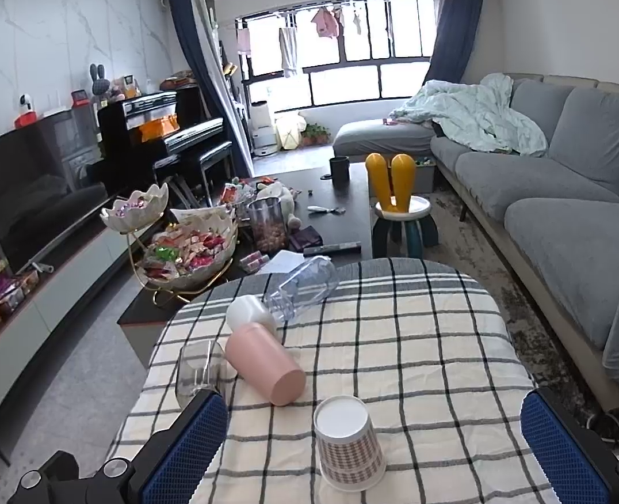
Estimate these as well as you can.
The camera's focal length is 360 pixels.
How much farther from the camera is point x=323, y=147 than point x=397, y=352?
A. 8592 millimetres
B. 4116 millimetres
B
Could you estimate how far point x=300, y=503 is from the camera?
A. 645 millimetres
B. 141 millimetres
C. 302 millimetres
C
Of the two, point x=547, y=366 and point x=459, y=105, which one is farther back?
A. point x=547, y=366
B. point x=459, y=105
B
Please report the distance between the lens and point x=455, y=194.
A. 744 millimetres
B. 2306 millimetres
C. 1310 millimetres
B
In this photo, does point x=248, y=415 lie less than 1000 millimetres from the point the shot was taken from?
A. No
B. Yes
B
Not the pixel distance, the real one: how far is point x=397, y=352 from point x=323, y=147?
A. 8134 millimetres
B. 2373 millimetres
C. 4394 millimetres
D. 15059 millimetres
C
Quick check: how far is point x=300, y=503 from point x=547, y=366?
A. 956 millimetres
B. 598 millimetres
A
